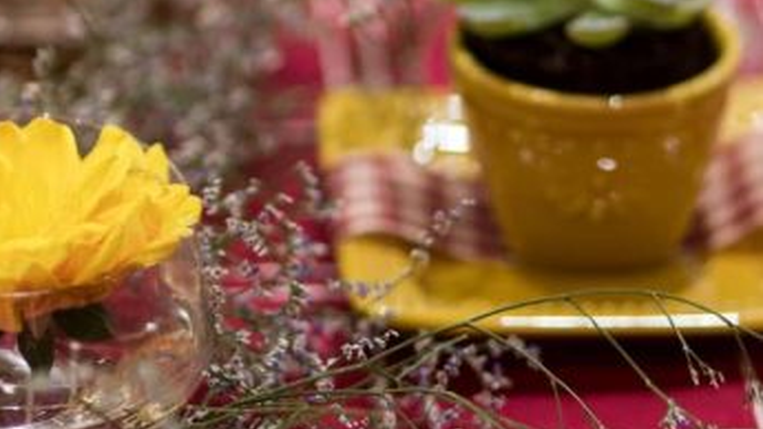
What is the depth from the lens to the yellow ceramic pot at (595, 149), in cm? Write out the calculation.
Opposite edges: (451, 62), (740, 62)
True span across the line of sight ≈ 7.0 cm
Apparent span = 740 - 451 = 289 px
Focal length ≈ 5700 px
Depth = focal length · true span / apparent span = 5700 · 7.0 / 289 = 138.1 cm
